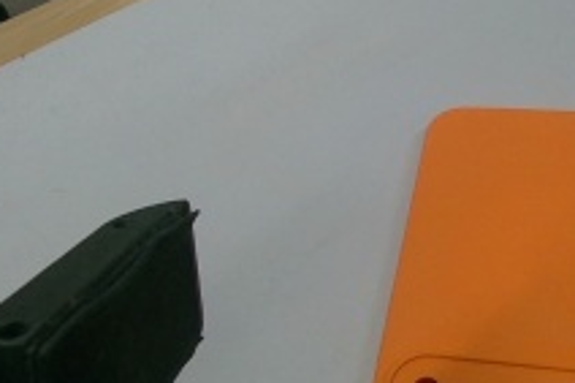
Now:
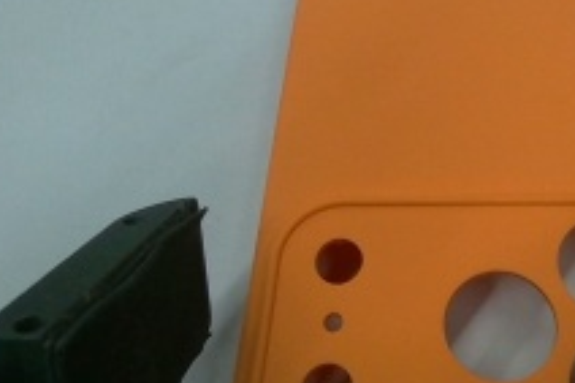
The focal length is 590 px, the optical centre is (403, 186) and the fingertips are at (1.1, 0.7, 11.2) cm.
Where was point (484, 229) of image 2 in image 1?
[517, 380]
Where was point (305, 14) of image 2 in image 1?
[413, 222]
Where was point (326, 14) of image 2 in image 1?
[428, 223]
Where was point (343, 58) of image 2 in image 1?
[436, 255]
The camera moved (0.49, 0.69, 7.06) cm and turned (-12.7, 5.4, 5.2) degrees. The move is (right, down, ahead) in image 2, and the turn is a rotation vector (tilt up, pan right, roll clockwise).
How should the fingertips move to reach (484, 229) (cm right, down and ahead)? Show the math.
Same point in image 1: (517, 380)
Lens distortion: small
Corrected for the turn = (517, 380) rotated by (12.7, -5.4, -5.2) degrees = (467, 233)
Shift in x = 467 − 484 = -17 px
Pixels from centre = 467 − 403 = 64 px
Depth = (focal length × move right − pixels from centre × move ahead) ÷ shift = (590 × 0.49 − 64 × 7.06) ÷ (-17) = (289.1 − 451.84) ÷ (-17) = -162.74 ÷ (-17) = 9.6 cm
Right of the camera = (x − centre x) × depth ÷ focal length = (484 − 403) × 9.6 ÷ 590 = 1.3 cm
Down from the camera = (y − centre y) × depth ÷ focal length = (229 − 186) × 9.6 ÷ 590 = 0.7 cm
From the fingertips = (right, down, depth) − fingertips = (1.3, 0.7, 9.6) − (1.1, 0.7, 11.2) = (0.2, 0.0, -1.6) cm
Between the fingers? yes
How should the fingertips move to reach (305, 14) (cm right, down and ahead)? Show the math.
Same point in image 1: (413, 222)
Lens distortion: small
Corrected for the turn = (413, 222) rotated by (12.7, -5.4, -5.2) degrees = (354, 92)
Shift in y = 92 − 14 = 78 px
Pixels from centre = 92 − 186 = -94 px
Depth = (focal length × move down − pixels from centre × move ahead) ÷ shift = (590 × 0.69 − (-94) × 7.06) ÷ 78 = (407.1 − (-663.64)) ÷ 78 = 1070.74 ÷ 78 = 13.7 cm
Right of the camera = (x − centre x) × depth ÷ focal length = (305 − 403) × 13.7 ÷ 590 = -2.3 cm
Down from the camera = (y − centre y) × depth ÷ focal length = (14 − 186) × 13.7 ÷ 590 = -4.0 cm
From the fingertips = (right, down, depth) − fingertips = (-2.3, -4.0, 13.7) − (1.1, 0.7, 11.2) = (-3.4, -4.7, 2.5) cm
Between the fingers? no
